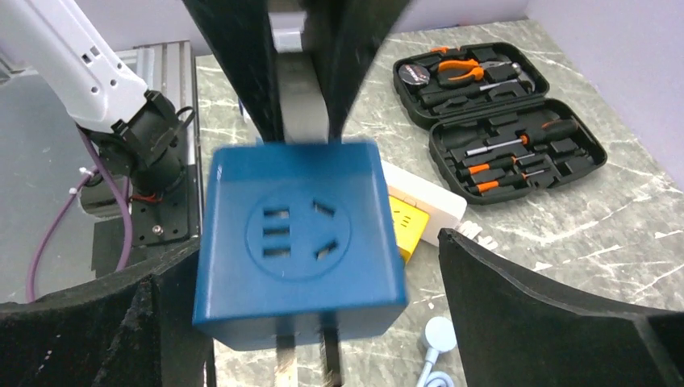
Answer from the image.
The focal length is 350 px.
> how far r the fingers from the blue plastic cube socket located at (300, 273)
Around 5.3 centimetres to the blue plastic cube socket located at (300, 273).
